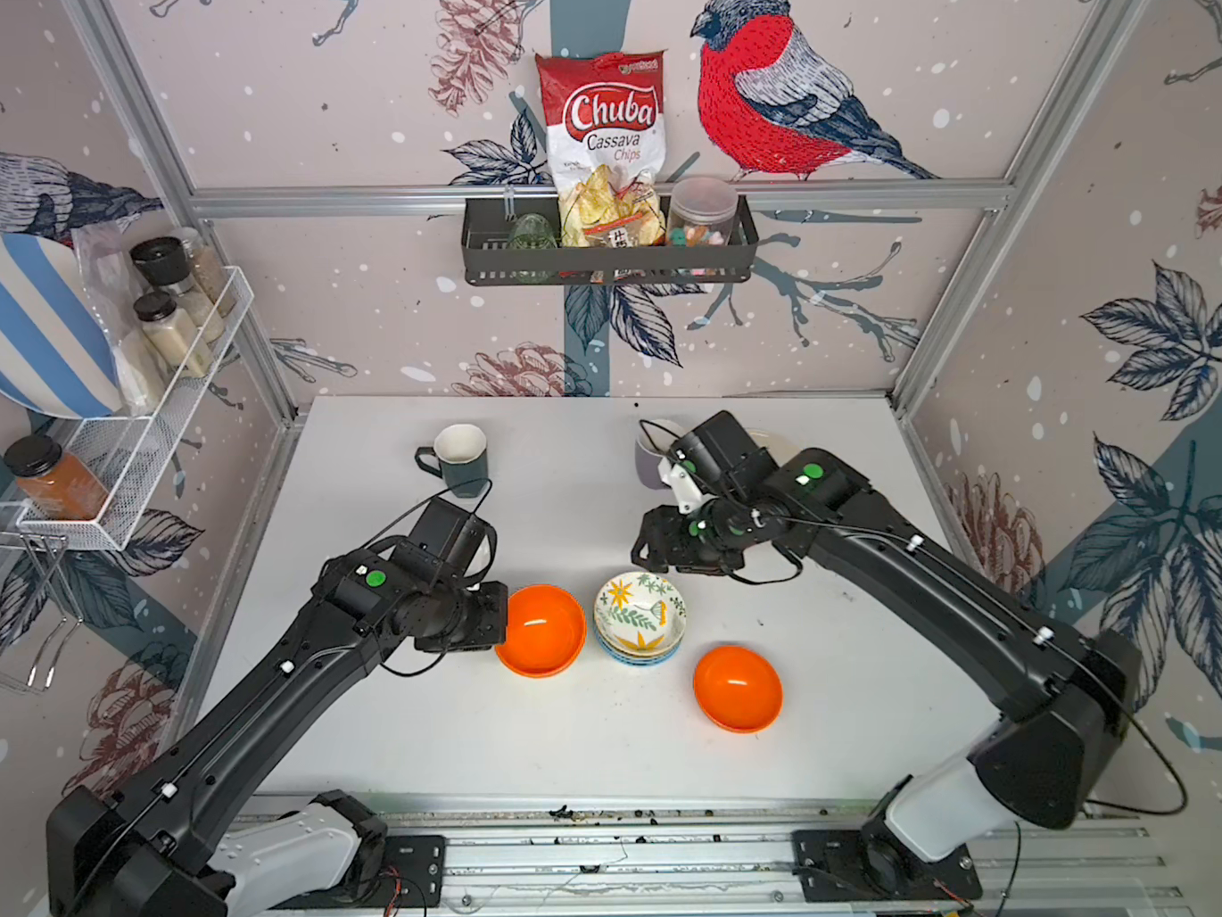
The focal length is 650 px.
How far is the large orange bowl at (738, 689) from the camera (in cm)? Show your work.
Actual span ≈ 10.5 cm
Edges: (738, 646), (738, 732)
Span in pixels = 732 - 646 = 86 px
Distance from the camera = focal length · actual span / span in pixels = 650 · 10.5 / 86 = 79.4 cm
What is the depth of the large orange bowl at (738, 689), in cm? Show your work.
Actual span ≈ 11.9 cm
Edges: (692, 689), (785, 689)
Span in pixels = 785 - 692 = 93 px
Distance from the camera = focal length · actual span / span in pixels = 650 · 11.9 / 93 = 83.2 cm
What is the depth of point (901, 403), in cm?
125.3
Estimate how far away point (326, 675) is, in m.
0.48
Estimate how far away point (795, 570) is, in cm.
60.5
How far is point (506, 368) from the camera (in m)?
1.23
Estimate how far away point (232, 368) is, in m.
1.11
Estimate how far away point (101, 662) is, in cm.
83.3
